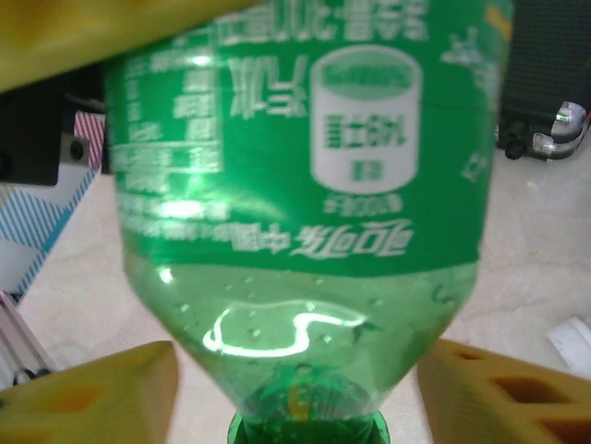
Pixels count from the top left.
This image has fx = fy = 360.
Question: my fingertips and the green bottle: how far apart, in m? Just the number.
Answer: 0.064

